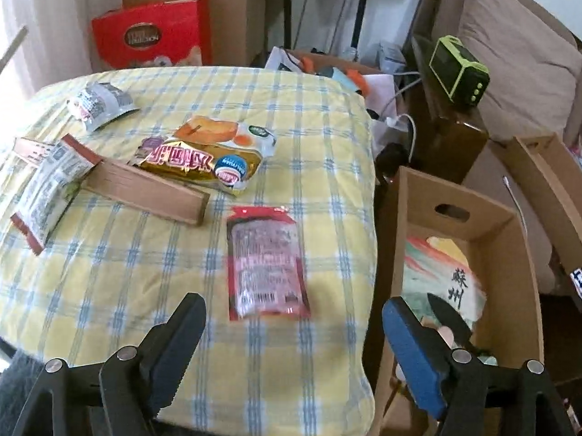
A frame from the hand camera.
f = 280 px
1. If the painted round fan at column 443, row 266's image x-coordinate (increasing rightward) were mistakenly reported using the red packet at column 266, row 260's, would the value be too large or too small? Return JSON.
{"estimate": "too small"}
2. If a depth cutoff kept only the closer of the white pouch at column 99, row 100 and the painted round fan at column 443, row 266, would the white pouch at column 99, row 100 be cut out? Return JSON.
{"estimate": "no"}
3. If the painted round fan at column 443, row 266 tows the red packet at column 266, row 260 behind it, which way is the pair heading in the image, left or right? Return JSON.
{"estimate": "right"}
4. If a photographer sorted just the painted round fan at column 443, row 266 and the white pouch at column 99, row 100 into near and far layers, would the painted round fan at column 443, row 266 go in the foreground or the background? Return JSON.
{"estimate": "the background"}
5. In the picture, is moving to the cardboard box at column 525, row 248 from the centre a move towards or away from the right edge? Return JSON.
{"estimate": "towards"}
